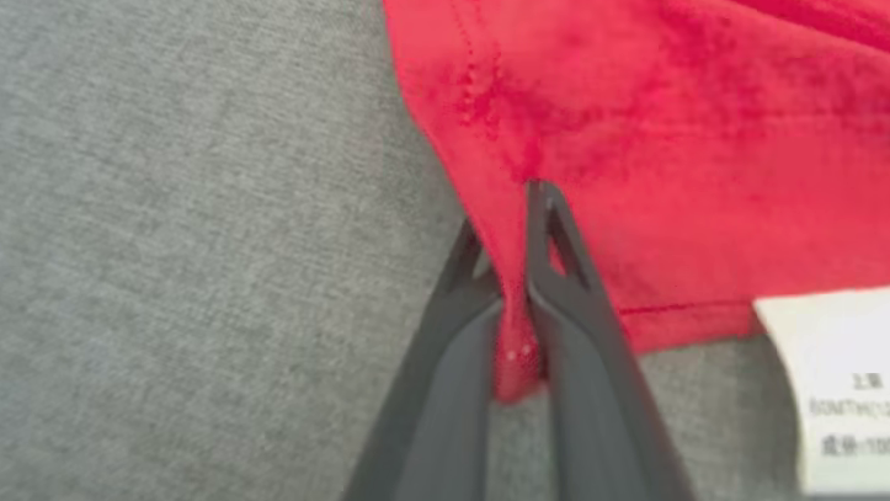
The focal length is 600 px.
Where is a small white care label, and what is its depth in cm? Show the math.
Location: (848, 331)
Endpoints: (831, 293), (879, 494)
Apparent size = √((879 − 831)² + (494 − 293)²) = 207 px
Actual size ≈ 3.3 cm
Distance = focal length × actual size / apparent size = 600 × 3.3 / 207 = 9.6 cm
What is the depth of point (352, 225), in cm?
10.8
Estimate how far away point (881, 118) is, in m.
0.12
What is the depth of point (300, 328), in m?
0.10
